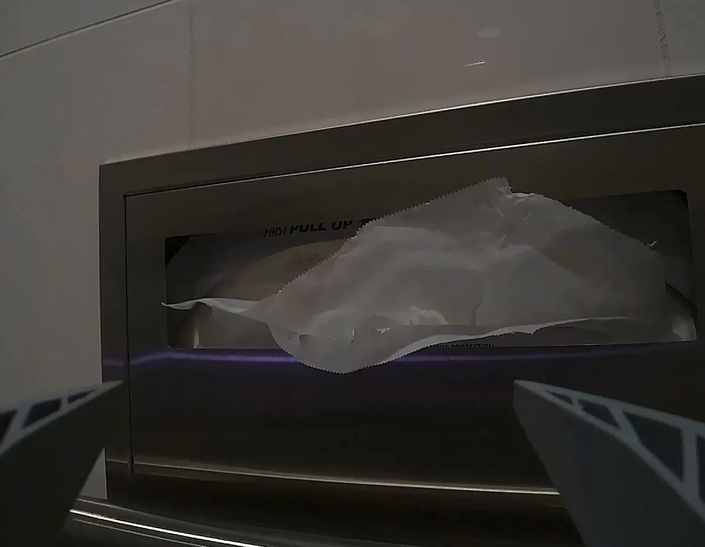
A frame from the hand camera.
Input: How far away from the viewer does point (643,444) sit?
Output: 3.3 inches
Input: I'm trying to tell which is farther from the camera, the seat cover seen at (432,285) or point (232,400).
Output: point (232,400)
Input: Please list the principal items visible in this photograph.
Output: Metal dispenser, thin white paper, tiled wall, two gripper fingers
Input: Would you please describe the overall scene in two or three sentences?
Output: The photograph shows a dimly lit metal dispenser set into a pale tiled wall, with a thin, creased white sheet protruding from its wide opening. Printed text, including the words "PULL UP", is partly visible behind the sheet. Two gripper fingers with lattice-like cutouts extend into view from the lower left and lower right.
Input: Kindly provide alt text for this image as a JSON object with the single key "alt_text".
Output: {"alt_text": "A crumpled sheet of thin white paper hangs from the opening of a metal wall dispenser, with two gripper fingers in the foreground."}
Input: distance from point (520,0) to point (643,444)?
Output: 11.9 inches
